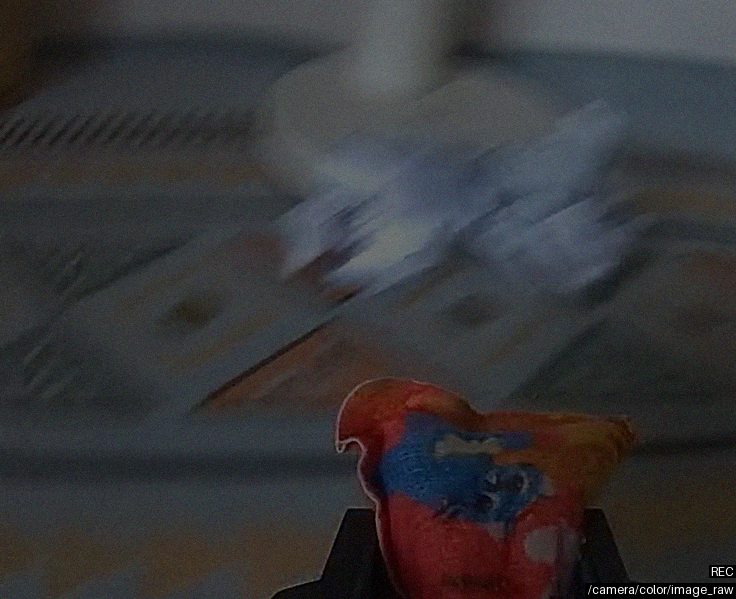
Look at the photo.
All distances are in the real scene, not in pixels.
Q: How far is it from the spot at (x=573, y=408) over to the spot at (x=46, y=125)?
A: 0.293 m
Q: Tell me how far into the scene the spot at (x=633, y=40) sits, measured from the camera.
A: 0.426 m
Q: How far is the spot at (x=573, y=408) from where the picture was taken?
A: 0.221 m
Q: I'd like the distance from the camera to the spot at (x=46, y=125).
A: 0.333 m
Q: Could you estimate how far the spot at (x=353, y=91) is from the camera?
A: 0.350 m
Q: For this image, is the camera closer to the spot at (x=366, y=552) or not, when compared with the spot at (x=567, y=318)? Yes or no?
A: Yes
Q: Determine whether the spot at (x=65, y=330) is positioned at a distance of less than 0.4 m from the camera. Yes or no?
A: Yes
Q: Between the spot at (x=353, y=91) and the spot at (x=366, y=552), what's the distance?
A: 0.289 m
